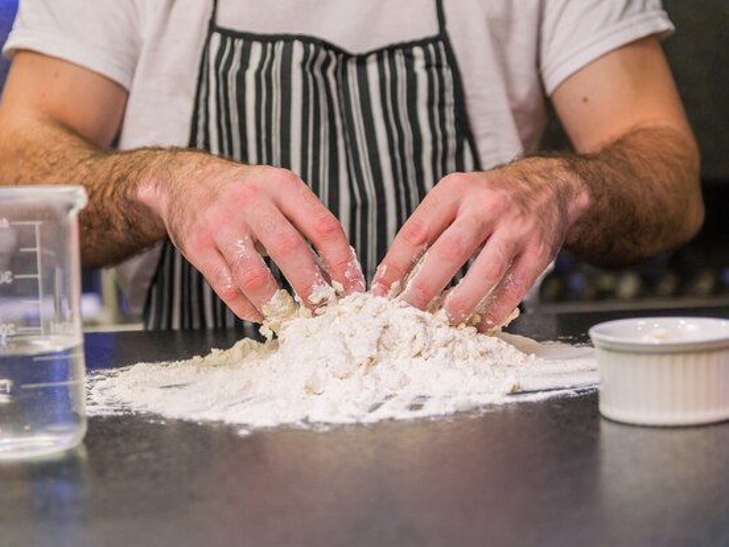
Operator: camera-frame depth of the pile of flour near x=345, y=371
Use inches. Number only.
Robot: 37.6
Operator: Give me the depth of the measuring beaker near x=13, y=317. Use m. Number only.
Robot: 0.854
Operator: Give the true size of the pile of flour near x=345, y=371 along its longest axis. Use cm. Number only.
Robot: 29.4
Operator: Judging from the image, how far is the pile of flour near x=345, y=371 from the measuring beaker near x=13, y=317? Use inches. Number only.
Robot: 8.0
